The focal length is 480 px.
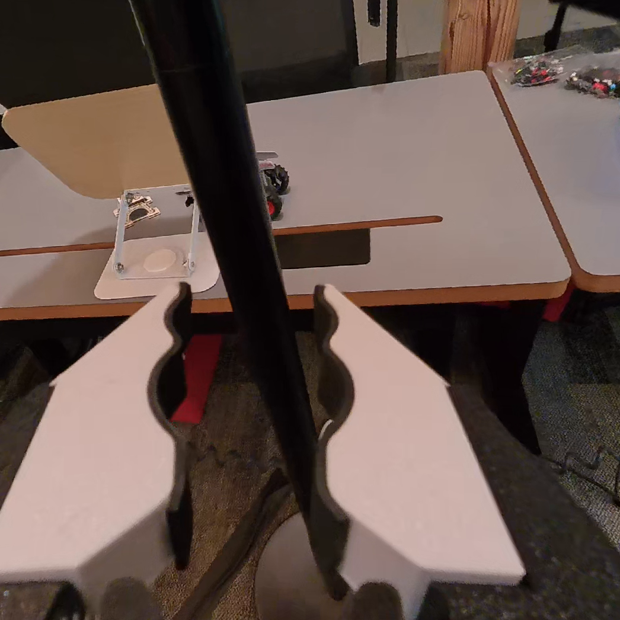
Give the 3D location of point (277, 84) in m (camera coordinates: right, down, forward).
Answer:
(-0.121, -0.714, 1.565)

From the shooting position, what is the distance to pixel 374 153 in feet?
3.346

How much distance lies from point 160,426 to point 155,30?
250 millimetres

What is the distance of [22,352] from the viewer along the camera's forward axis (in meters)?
1.767

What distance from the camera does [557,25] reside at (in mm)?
1682

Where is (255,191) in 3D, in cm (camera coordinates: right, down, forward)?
(-4.2, -8.3, 33.8)

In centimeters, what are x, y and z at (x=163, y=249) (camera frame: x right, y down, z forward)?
(-27.8, -11.0, 86.0)

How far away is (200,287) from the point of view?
78.1 centimetres

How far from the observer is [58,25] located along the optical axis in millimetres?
503

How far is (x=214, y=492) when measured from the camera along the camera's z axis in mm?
1278

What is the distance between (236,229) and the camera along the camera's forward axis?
34.7cm

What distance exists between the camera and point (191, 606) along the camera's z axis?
1.069m

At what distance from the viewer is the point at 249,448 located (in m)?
1.374
